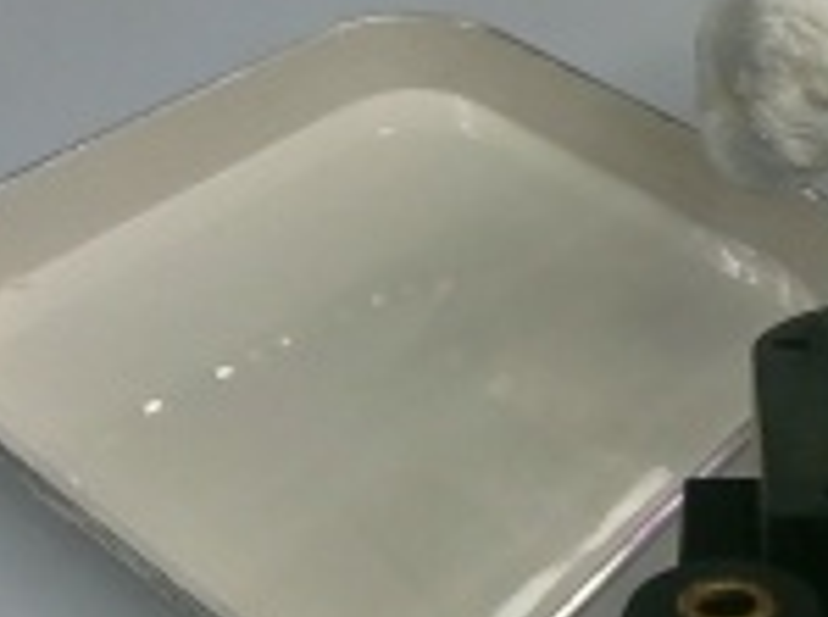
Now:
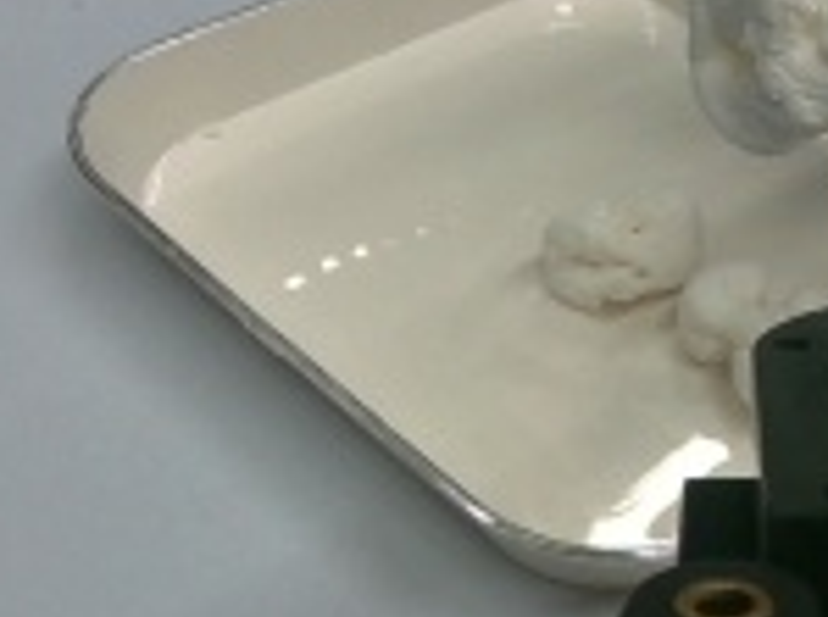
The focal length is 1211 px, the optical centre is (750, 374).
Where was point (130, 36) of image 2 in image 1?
out of view
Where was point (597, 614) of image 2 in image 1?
out of view
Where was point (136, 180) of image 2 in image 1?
out of view
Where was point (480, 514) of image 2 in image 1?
out of view
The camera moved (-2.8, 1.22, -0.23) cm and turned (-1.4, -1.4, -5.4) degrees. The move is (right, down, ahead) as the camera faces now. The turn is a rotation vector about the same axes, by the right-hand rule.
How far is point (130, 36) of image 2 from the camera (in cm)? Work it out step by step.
Match in image 1: out of view, so can't triangulate
Estimated depth: about 26.1 cm
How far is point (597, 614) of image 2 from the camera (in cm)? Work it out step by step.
Match in image 1: out of view, so can't triangulate
Estimated depth: about 18.4 cm
